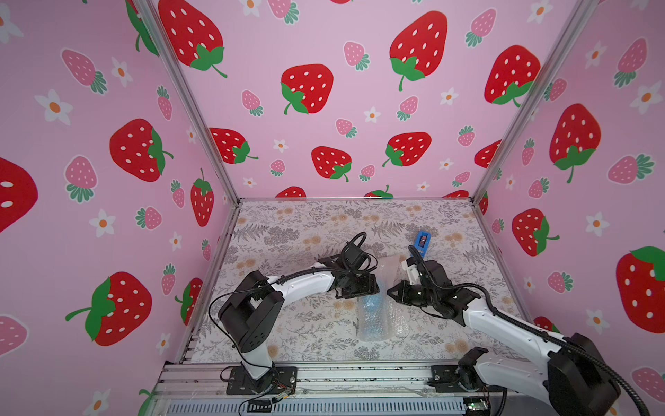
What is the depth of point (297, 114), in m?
0.954
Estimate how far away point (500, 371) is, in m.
0.576
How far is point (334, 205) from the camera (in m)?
1.220
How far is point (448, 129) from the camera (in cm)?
100.6
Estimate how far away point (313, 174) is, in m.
1.170
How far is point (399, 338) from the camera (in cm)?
83.4
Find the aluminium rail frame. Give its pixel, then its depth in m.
(333, 379), 0.770 m
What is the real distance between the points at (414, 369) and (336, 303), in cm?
32.0
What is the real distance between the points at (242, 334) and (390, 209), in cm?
89.5
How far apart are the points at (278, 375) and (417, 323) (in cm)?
47.5
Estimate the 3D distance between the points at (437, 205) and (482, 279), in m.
0.405
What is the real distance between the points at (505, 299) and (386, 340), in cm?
47.6
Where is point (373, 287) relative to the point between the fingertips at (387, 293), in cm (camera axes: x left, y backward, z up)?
5.3, 5.5, 3.1
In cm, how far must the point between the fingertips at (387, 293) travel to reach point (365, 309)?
9.0
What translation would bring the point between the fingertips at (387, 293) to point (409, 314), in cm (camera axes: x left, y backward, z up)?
-8.4, -4.3, -8.8
